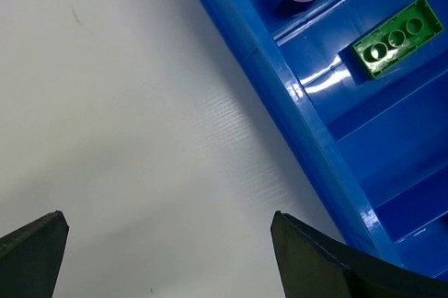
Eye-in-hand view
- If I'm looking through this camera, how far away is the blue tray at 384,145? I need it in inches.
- About 11.6 in
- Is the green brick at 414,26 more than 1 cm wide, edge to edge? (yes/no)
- Yes
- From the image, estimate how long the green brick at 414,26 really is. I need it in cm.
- About 6.5 cm
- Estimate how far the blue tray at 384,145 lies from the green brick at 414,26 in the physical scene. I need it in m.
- About 0.094 m
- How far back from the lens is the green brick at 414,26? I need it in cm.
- About 27.5 cm
